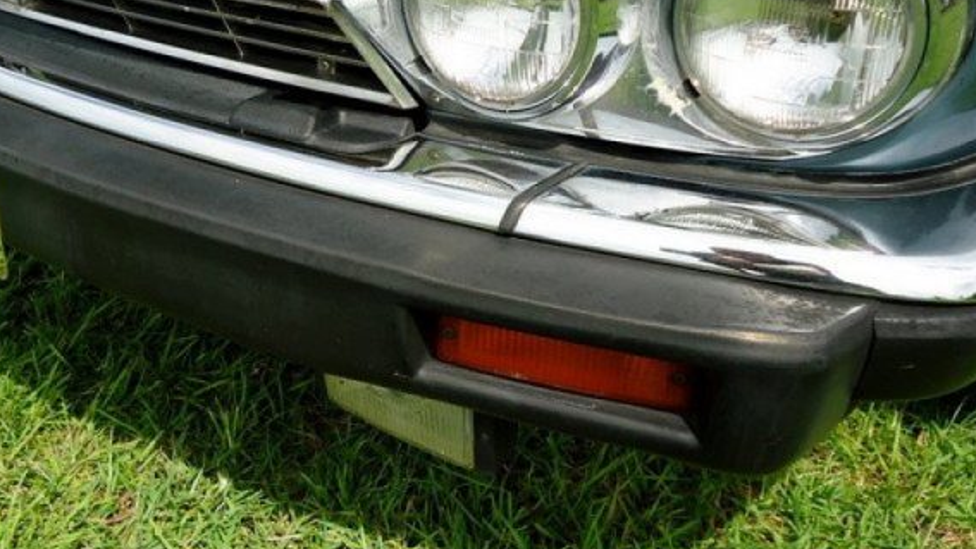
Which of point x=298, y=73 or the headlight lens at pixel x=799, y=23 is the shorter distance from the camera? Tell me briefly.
The headlight lens at pixel x=799, y=23 is closer.
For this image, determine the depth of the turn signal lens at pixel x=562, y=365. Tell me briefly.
Close to 43.9 in.
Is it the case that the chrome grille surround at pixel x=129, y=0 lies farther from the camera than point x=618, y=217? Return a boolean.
True
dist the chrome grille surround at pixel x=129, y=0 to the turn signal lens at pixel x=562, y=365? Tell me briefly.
Roughly 18.1 in in a straight line.
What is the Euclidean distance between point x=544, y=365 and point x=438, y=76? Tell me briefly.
Estimated: 8.5 in.
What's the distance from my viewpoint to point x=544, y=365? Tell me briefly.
44.2 in from the camera.
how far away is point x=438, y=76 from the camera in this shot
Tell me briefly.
The camera is 47.0 in from point x=438, y=76.
